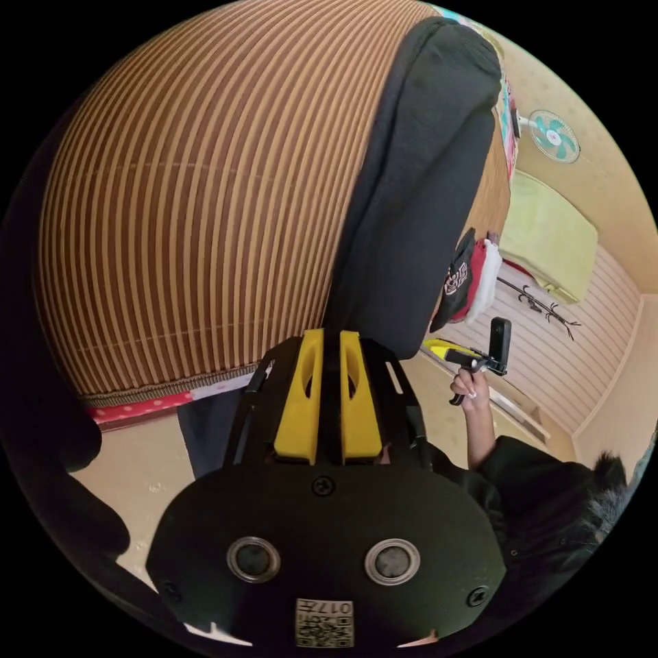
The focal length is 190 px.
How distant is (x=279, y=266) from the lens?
0.17 m

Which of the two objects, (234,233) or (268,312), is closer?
(234,233)

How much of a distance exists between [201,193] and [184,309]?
0.298 feet

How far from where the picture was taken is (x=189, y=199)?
0.09 metres

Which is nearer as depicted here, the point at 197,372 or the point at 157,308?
the point at 157,308

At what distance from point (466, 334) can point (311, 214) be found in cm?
281.0

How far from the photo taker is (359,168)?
16.0cm

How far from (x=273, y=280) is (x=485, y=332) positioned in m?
2.78

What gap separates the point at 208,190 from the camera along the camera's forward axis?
9.6 centimetres

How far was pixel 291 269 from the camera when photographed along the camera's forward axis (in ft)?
0.60

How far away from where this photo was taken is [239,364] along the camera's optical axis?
0.20 meters

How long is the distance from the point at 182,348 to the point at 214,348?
0.103 feet

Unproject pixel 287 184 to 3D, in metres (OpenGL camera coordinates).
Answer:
(-0.037, 0.128, -0.130)

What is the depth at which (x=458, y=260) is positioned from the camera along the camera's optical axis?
0.49 metres

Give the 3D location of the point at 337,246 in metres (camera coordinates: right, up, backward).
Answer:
(0.007, 0.101, -0.204)

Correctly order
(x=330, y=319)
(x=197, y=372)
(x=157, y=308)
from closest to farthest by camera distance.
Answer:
(x=157, y=308) < (x=197, y=372) < (x=330, y=319)

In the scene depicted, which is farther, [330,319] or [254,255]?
[330,319]

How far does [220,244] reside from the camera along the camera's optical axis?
0.13 metres

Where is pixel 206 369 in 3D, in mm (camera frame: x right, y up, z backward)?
(-127, -34, -172)

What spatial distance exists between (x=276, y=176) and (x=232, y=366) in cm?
18.9

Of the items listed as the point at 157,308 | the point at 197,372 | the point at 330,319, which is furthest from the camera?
the point at 330,319

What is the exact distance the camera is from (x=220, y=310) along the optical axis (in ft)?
0.51

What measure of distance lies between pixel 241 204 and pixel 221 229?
0.03 m
